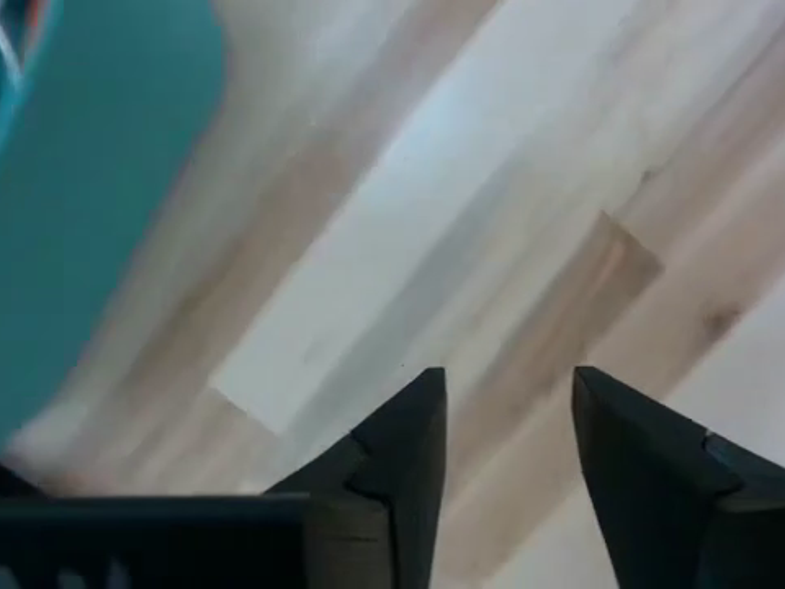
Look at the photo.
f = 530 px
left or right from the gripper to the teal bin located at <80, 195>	left
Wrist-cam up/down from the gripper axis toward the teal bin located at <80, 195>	up
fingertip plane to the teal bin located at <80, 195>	7 centimeters
